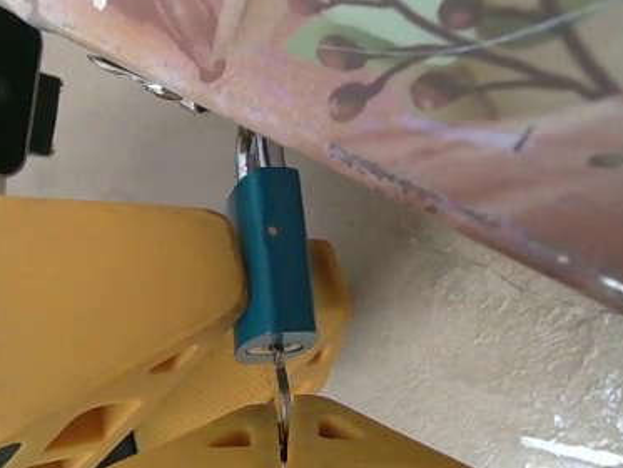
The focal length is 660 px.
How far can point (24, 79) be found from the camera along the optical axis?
0.529 feet

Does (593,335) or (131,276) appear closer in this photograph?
(131,276)

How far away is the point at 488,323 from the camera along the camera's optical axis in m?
0.141

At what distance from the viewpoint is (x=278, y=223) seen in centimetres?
9.6

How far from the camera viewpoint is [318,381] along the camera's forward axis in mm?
137

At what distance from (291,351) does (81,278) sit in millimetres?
33

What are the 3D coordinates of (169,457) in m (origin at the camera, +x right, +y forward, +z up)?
(-0.016, 0.077, -0.026)

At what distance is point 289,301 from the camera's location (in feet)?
0.309

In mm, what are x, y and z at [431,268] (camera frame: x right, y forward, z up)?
(27, 151, -8)

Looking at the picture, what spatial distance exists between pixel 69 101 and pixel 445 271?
0.710 feet

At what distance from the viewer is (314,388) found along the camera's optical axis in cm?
14.1

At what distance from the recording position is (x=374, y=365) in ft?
0.547

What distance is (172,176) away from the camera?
0.761ft

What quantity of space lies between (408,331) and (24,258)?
0.097 meters

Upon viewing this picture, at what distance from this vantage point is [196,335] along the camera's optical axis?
0.089 m

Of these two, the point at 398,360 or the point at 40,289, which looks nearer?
the point at 40,289

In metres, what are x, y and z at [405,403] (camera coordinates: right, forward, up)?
(0.022, 0.161, -0.040)

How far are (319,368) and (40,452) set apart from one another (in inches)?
2.20

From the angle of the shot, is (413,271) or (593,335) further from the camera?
(413,271)

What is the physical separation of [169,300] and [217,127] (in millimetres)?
129

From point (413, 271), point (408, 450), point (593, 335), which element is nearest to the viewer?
point (408, 450)

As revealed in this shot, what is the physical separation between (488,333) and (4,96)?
12.7 centimetres

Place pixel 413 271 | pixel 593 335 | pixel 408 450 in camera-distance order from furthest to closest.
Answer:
pixel 413 271, pixel 593 335, pixel 408 450
